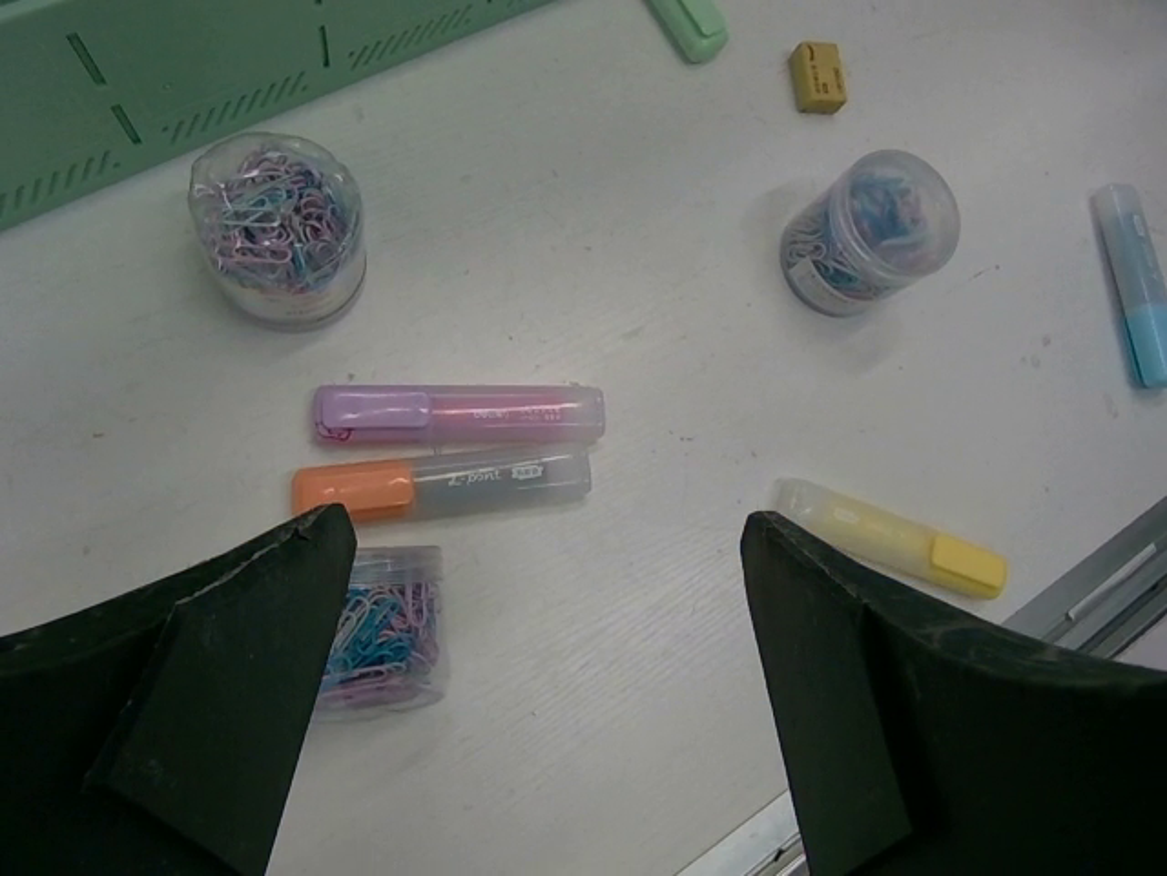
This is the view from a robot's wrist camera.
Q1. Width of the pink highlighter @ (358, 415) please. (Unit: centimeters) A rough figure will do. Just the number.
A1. 2

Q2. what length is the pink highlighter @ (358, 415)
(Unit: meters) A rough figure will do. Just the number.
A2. 0.12

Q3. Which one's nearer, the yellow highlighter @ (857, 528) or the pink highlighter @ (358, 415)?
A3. pink highlighter

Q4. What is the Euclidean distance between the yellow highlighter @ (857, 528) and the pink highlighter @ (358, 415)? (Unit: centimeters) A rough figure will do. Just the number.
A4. 22

